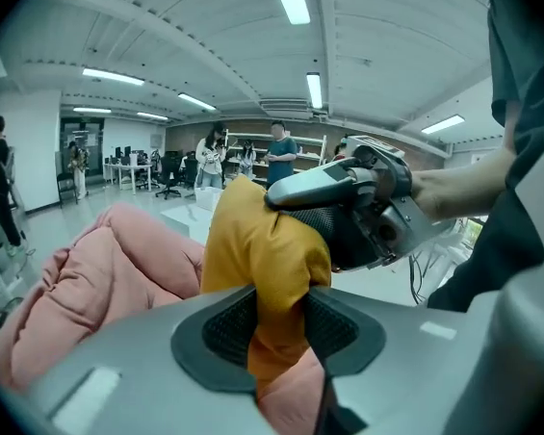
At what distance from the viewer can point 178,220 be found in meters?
1.248

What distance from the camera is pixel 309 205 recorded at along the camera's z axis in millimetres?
117

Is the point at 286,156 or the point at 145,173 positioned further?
the point at 145,173

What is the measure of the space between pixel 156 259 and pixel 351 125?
4671 millimetres

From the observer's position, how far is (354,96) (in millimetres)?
2349

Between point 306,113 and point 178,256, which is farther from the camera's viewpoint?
point 306,113

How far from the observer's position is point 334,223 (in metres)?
0.129

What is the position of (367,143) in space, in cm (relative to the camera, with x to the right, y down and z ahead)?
(10.4, -8.1, 13.1)

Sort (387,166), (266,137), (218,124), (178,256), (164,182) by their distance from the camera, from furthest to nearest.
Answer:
(266,137) → (164,182) → (218,124) → (178,256) → (387,166)

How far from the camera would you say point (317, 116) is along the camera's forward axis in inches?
135.62

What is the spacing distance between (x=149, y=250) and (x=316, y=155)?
4032 mm

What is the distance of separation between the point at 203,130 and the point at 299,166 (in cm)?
392.6

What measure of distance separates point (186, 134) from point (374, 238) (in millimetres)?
7032

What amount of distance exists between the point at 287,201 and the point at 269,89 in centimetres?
408.0

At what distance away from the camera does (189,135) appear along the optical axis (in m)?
4.996

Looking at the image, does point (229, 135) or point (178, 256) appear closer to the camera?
point (178, 256)

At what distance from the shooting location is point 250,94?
2953 millimetres

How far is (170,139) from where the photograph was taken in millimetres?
5327

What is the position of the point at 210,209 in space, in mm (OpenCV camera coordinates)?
(-701, -93, 1582)

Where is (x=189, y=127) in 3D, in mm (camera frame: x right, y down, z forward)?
(-3405, -3672, 4927)

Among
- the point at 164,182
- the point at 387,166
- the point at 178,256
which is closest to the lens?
the point at 387,166

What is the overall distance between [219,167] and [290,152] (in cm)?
108.5

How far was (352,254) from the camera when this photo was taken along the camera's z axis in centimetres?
12.7
